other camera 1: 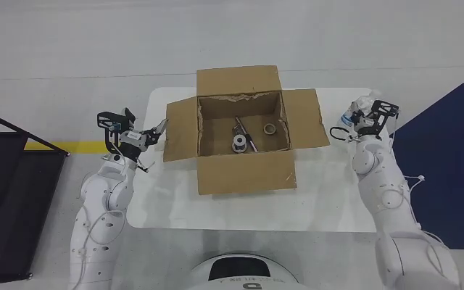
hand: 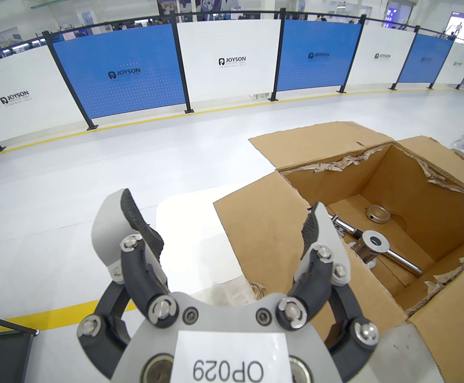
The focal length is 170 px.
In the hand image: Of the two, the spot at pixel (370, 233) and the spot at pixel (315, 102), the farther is the spot at pixel (315, 102).
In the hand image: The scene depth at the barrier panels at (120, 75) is 7.0 ft.
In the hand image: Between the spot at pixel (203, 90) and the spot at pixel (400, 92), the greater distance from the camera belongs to the spot at pixel (400, 92).
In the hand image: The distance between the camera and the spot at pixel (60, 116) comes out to 7.3 ft.
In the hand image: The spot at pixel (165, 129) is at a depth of 7.4 ft.
